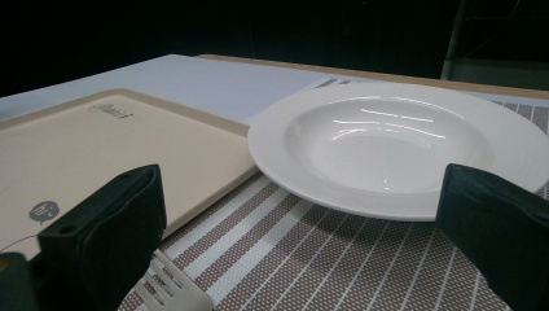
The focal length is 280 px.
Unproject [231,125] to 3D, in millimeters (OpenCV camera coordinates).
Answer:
(-47, -33, 310)

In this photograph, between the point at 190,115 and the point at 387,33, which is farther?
the point at 387,33

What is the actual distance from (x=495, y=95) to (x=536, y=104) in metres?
0.047

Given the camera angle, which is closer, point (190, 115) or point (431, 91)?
point (431, 91)

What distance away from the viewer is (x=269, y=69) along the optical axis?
539 mm

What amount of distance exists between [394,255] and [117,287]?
14.6cm

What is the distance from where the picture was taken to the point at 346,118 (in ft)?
0.953

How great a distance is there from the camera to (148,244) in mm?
77

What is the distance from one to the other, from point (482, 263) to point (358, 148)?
18.5cm

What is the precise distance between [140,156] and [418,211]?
0.839 ft

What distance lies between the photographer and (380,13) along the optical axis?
4.824 feet

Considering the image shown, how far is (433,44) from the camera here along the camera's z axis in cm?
144.4

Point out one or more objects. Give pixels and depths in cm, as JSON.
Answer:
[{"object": "plate", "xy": [395, 141], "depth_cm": 25.6}]

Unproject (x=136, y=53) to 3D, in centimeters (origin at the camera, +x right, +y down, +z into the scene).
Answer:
(-41.1, -30.3, 83.7)

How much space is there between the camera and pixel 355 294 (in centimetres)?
14.4

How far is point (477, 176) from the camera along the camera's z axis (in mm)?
75

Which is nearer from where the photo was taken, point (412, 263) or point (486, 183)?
point (486, 183)

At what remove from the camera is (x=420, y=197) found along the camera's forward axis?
159mm
